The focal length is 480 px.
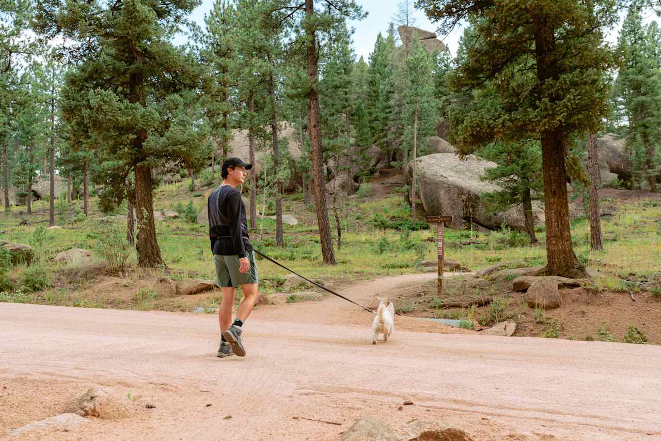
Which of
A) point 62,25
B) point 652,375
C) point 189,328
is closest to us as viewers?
point 652,375

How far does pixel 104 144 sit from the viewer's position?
17.0 meters

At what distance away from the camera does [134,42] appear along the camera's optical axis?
16.4 m

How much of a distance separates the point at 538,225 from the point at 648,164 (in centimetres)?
1982

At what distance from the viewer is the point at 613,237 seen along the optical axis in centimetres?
2473

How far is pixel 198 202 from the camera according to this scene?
45688mm

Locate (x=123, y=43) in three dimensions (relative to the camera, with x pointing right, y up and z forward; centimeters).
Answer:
(-721, 614, 1669)

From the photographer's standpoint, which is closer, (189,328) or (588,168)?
(189,328)

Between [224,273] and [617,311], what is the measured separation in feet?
25.4

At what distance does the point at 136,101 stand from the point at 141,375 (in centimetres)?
1480

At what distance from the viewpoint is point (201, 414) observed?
12.0ft

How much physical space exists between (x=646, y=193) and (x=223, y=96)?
117ft

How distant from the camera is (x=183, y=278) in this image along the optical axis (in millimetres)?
14695

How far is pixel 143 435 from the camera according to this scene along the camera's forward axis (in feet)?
10.6

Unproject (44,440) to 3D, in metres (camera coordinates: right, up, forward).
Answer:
(-1.81, -1.39, 3.04)

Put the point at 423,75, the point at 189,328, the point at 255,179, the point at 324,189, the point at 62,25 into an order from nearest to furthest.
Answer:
the point at 189,328 → the point at 62,25 → the point at 324,189 → the point at 255,179 → the point at 423,75

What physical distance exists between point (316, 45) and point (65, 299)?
42.7 feet

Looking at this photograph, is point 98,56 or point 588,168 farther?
point 588,168

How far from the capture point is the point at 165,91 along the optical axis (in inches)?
714

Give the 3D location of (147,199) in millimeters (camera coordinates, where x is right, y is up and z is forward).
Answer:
(-6570, 760, 17234)

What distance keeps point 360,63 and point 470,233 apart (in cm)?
4103

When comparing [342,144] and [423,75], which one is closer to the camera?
[342,144]

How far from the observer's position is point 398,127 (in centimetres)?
4794
